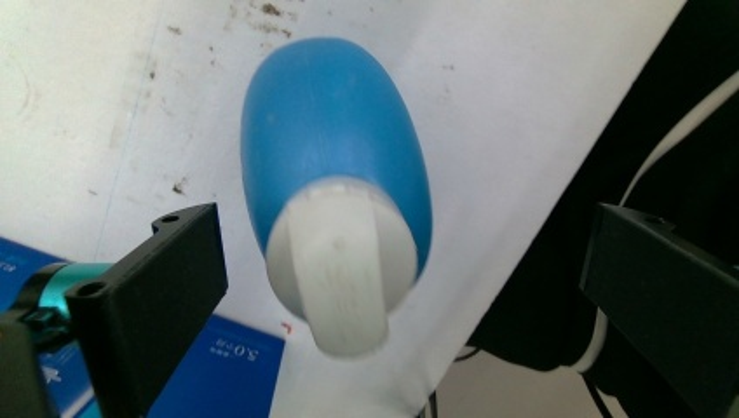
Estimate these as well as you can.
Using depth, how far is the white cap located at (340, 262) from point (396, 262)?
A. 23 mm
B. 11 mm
B
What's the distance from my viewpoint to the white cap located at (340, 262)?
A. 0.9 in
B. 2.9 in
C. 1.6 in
B
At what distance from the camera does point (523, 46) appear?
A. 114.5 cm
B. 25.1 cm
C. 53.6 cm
B
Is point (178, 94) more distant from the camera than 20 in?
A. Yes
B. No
B
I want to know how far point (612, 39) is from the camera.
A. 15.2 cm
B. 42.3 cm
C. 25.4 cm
C
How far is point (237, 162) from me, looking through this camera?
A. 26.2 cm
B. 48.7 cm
A
